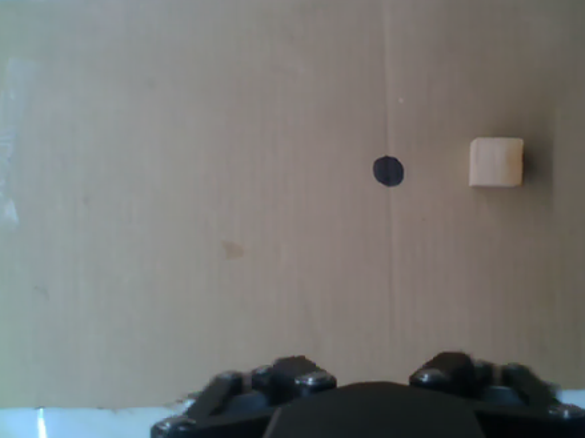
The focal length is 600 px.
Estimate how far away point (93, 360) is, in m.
0.406
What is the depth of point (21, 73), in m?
0.414
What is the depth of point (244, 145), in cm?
41.0
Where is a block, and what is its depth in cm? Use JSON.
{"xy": [493, 152], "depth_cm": 38.1}
